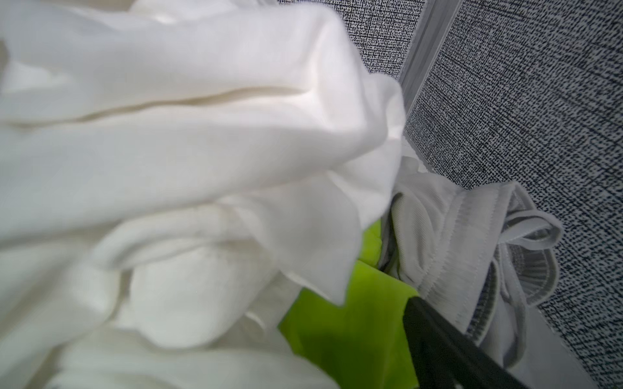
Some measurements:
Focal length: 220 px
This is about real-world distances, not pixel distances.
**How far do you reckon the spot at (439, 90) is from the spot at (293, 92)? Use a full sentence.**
A string stretched from the spot at (439, 90) to the spot at (293, 92) would measure 42 cm.

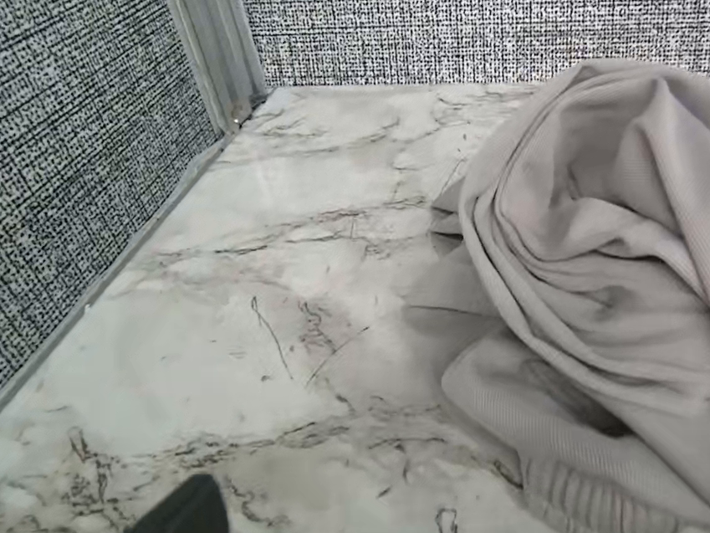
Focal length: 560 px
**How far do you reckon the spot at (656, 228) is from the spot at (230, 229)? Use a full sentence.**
A string stretched from the spot at (656, 228) to the spot at (230, 229) would measure 27 cm.

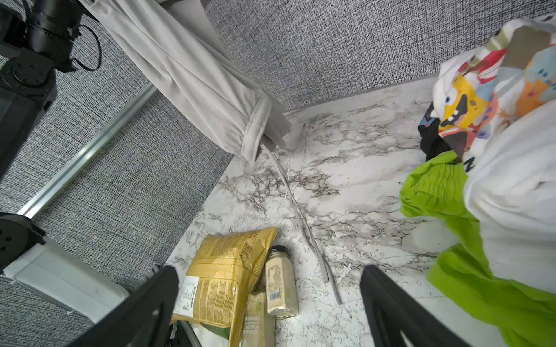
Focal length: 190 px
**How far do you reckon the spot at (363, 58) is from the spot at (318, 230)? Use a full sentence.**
A string stretched from the spot at (363, 58) to the spot at (318, 230) would measure 46 cm.

